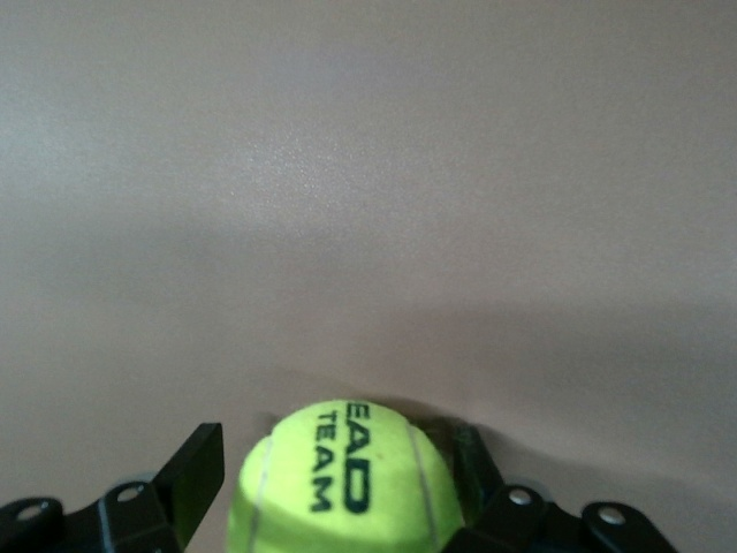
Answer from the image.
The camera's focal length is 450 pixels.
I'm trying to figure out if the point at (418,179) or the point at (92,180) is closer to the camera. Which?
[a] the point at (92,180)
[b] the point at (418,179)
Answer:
b
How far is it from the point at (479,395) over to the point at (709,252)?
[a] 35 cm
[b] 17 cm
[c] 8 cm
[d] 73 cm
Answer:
c
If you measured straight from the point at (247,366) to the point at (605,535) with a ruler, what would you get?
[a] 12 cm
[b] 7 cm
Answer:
a
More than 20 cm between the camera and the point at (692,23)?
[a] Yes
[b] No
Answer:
b
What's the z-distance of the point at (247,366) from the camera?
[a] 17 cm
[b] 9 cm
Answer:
a
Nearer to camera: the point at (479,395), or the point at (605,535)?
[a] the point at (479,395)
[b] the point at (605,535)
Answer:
b
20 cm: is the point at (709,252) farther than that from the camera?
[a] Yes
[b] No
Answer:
b
